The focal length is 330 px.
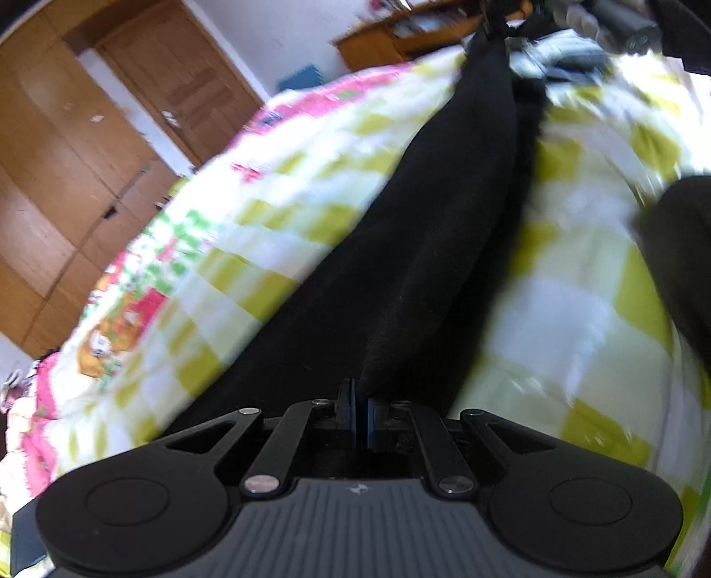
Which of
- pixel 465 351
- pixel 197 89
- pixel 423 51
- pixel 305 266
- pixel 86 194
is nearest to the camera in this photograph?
pixel 465 351

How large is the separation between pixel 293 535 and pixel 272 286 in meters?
0.314

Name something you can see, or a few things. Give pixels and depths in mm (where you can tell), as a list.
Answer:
- bed stand brown wooden wardrobes [48,187]
- cluttered wooden desk [391,33]: 1091 mm
- panelled wooden door [186,93]: 2106 mm
- checked bedspread [276,231]: 423 mm

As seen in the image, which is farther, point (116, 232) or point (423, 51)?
point (116, 232)

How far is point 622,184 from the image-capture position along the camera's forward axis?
181 millimetres

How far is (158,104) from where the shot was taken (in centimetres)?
198.1

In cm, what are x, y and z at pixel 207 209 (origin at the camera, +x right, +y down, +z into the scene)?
(-33.7, -22.2, 66.9)

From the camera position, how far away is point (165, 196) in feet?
6.202

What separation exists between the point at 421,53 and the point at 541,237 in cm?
144.1

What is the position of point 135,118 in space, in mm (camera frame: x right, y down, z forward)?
(-1800, -1530, 1901)

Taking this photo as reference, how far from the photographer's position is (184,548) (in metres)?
0.039

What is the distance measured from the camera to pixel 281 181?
527 millimetres

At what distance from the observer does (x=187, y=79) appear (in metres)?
2.058

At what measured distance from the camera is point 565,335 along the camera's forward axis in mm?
149

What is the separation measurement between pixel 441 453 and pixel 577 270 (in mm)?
156

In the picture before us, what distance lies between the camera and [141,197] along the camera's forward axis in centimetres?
176.3

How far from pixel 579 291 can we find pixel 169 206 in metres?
1.115
